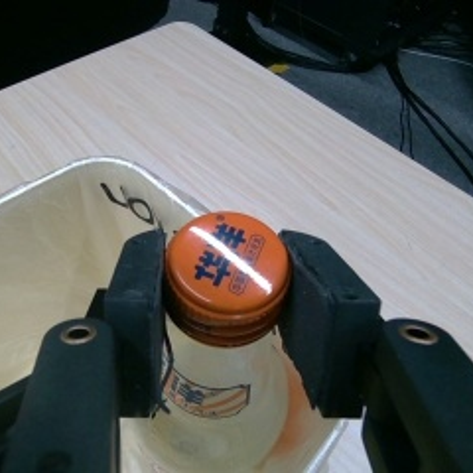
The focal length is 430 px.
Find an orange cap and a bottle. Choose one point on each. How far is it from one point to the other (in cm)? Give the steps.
Orange cap: at (227, 259), depth ≈ 9.0 cm
Bottle: at (217, 282), depth ≈ 8.7 cm
Gap in the image plane ≈ 0.5 cm
Depth gap = 9.0 - 8.7 = 0.3 cm
Straight-line distance = √(gap in the image plane² + depth gap²) = √(0.5² + 0.3²) = 0.6 cm
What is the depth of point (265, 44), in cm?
155.5
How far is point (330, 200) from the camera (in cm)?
38.7
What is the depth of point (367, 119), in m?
1.42
